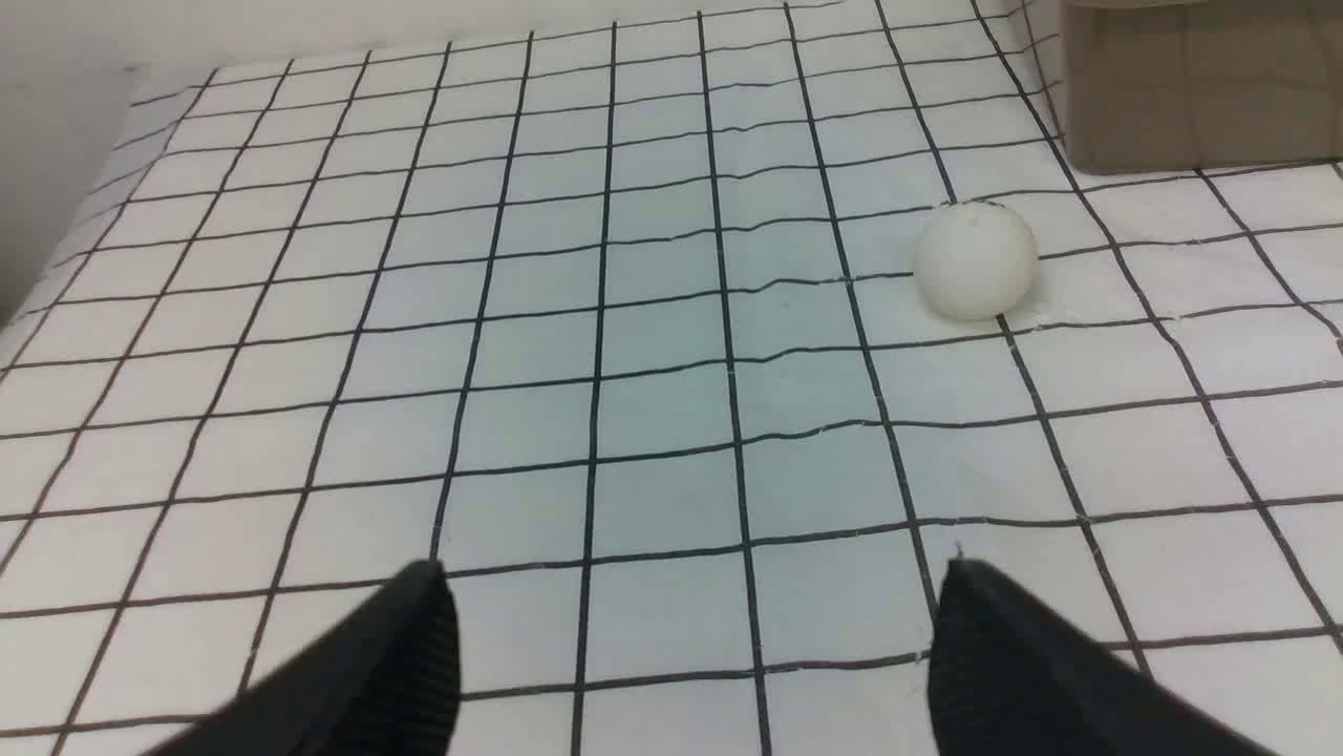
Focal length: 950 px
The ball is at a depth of 311 millimetres.
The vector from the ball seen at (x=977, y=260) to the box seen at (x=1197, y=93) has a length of 114 millimetres.
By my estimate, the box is 343 millimetres from the camera.
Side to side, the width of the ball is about 40 millimetres.
